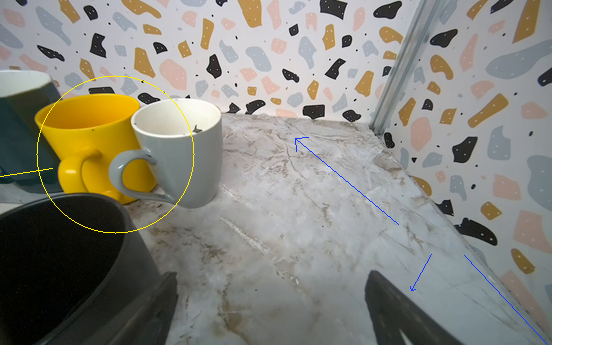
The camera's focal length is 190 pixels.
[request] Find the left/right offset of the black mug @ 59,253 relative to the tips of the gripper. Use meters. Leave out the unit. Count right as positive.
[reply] -0.137
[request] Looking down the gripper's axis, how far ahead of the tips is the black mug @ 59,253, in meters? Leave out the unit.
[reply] 0.030
